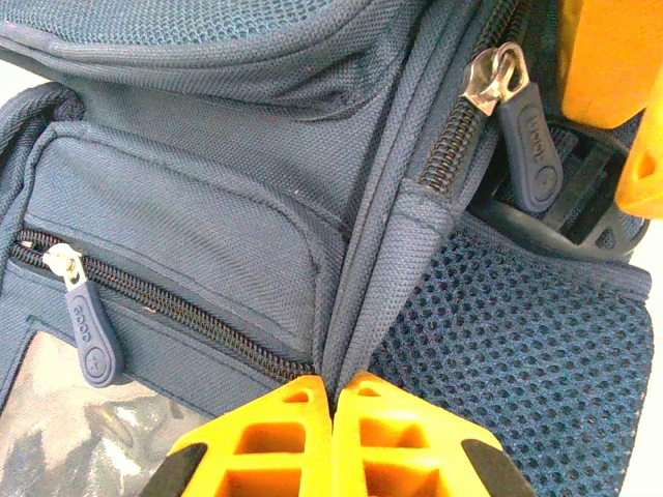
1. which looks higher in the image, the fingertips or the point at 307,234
In the image, the point at 307,234 appears higher than the fingertips.
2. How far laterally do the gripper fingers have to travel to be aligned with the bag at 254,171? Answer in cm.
About 2.1 cm to the left.
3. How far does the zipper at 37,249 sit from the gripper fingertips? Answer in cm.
approx 11.5 cm
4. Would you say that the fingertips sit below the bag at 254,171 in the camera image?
Yes.
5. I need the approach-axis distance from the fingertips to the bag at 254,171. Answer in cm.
3.6 cm ahead.
